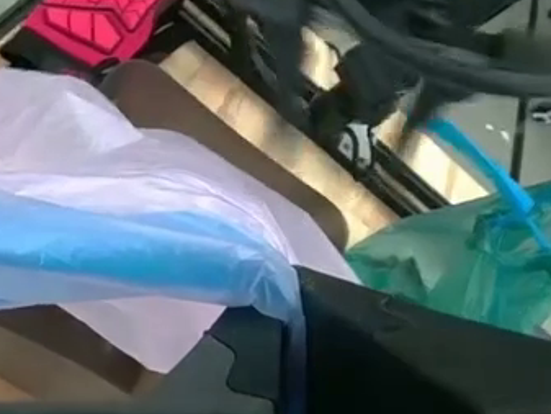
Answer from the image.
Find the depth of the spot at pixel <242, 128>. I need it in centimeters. 67.4 cm
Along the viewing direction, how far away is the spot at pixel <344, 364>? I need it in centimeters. 6.7 cm
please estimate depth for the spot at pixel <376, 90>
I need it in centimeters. 63.3 cm
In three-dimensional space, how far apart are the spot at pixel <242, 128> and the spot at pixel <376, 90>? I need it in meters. 0.170 m
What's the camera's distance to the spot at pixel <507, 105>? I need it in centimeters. 284.8 cm
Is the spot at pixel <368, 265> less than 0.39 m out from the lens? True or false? false
